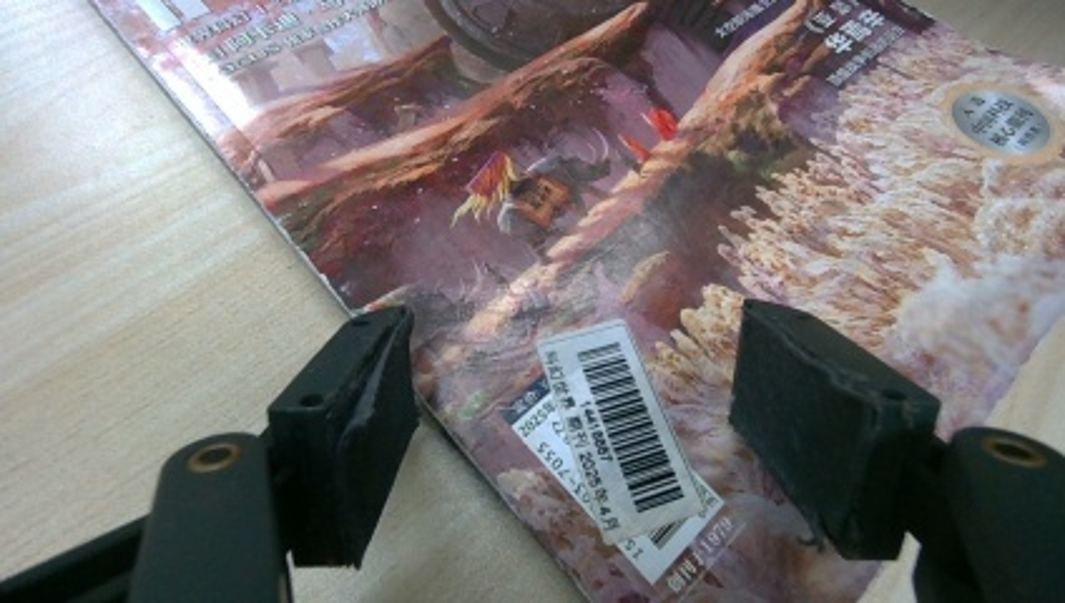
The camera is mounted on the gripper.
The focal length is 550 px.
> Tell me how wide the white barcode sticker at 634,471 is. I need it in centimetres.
1.9
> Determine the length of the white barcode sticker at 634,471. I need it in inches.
1.6
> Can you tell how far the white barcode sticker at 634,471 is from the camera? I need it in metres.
0.103
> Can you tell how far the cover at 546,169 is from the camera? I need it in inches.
5.3
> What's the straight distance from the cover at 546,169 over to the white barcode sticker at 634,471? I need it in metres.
0.074
